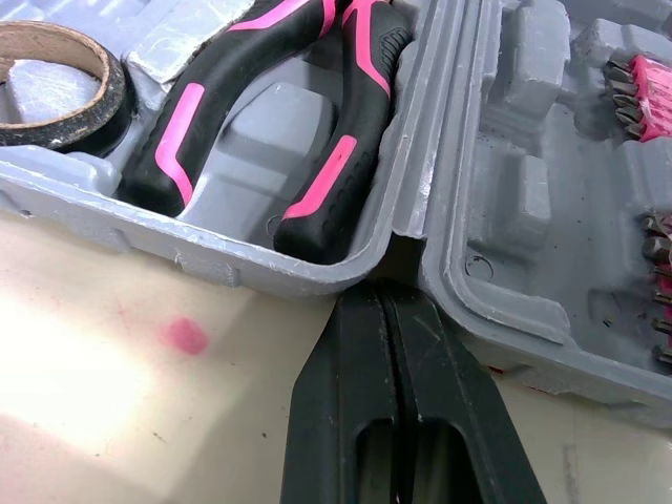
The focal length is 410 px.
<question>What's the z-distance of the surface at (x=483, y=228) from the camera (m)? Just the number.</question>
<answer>0.110</answer>
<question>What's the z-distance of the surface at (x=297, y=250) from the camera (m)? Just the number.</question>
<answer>0.088</answer>
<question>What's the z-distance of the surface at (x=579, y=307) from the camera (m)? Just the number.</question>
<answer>0.103</answer>
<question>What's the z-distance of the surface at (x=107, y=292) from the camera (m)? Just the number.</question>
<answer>0.091</answer>
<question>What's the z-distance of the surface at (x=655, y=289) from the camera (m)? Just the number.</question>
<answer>0.107</answer>
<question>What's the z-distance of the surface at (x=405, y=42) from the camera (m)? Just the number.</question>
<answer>0.127</answer>
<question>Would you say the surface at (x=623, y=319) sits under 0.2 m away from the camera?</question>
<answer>Yes.</answer>
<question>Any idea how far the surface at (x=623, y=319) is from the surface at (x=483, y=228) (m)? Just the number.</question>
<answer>0.040</answer>
